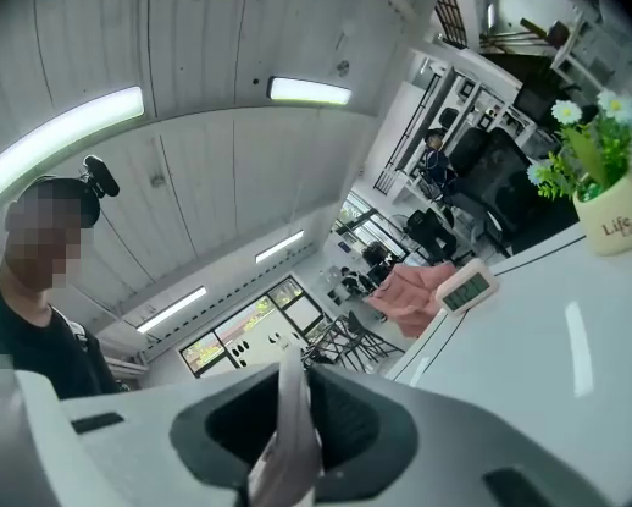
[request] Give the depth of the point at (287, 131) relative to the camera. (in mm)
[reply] 2130 millimetres
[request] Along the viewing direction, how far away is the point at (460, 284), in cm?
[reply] 35.2 centimetres
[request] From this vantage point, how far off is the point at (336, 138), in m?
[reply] 2.867 metres
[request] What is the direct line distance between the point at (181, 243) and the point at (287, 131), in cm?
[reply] 198.5 centimetres
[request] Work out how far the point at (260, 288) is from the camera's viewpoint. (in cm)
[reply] 453.1 centimetres
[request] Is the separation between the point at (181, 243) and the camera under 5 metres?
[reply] yes
